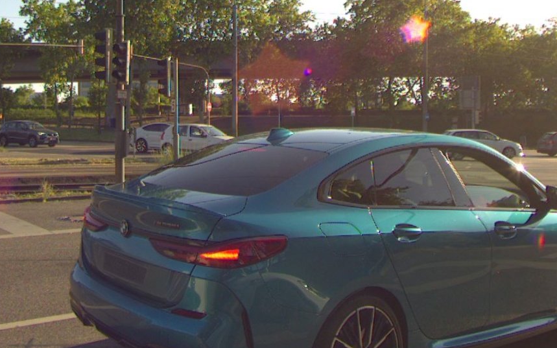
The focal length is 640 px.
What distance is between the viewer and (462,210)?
161 inches

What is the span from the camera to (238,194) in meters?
3.16

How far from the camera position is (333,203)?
3.45 m

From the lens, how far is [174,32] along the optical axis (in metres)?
54.9

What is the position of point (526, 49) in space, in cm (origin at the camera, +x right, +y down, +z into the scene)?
(2723, -1357, 7680)

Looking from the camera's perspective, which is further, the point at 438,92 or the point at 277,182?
the point at 438,92

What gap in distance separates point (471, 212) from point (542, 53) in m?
79.4

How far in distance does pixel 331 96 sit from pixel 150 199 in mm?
74566

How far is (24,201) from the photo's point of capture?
1092 cm

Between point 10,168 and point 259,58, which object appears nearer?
point 10,168

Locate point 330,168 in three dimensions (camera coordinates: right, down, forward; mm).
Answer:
(266, -28, 3517)

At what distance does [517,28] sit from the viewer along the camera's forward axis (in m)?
79.1

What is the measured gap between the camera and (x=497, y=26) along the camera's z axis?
2943 inches

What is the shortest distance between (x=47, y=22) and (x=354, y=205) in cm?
5239

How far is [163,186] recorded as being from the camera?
3390 mm

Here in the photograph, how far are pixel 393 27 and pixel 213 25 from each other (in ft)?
91.3

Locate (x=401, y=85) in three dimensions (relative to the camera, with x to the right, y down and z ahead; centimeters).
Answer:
(1340, -961, 7453)

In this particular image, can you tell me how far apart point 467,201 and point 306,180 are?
1.19m

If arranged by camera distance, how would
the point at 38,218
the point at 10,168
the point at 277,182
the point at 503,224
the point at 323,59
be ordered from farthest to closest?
the point at 323,59, the point at 10,168, the point at 38,218, the point at 503,224, the point at 277,182

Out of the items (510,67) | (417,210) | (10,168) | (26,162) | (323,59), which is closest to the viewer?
(417,210)

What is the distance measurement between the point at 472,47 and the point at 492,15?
266 inches

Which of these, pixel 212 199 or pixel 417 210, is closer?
pixel 212 199

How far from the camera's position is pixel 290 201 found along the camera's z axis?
3.31 metres
